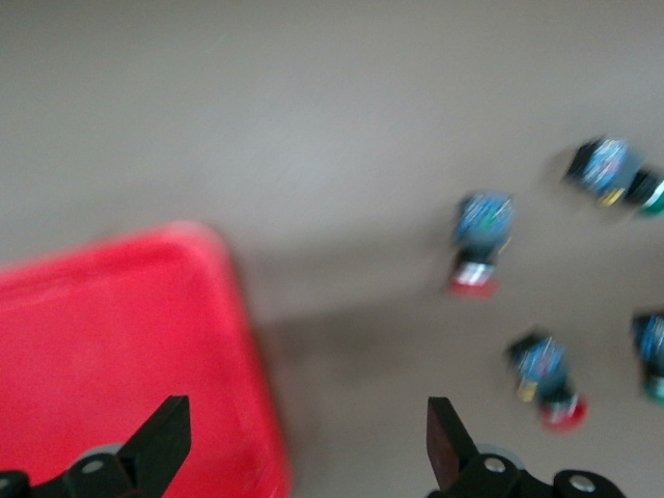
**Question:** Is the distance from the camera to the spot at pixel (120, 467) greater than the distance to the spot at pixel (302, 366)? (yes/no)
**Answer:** no

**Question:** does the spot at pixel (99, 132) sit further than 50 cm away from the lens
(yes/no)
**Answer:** no

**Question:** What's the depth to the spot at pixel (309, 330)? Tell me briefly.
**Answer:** Estimated at 36.1 cm.

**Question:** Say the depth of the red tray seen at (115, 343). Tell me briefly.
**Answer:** Looks like 34.7 cm.

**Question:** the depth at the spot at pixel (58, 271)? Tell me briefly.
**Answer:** 32.4 cm or so.

